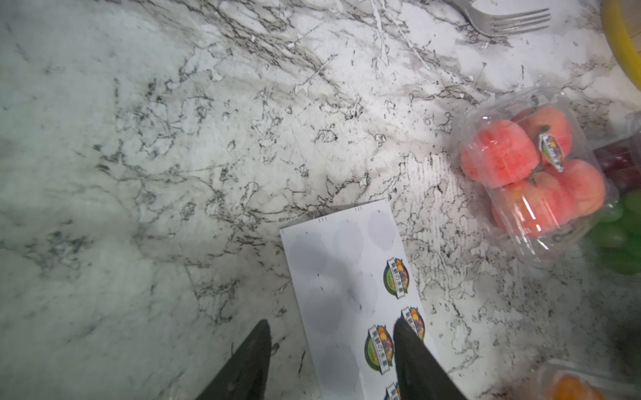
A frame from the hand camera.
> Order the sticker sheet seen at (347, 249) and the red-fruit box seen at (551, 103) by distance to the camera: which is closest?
sticker sheet
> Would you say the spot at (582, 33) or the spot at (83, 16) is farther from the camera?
spot at (582, 33)
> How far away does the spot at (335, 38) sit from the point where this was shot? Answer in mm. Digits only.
159
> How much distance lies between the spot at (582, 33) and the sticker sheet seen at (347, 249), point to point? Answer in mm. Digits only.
378
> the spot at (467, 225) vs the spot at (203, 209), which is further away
spot at (467, 225)
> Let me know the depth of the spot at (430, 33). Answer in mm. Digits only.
187
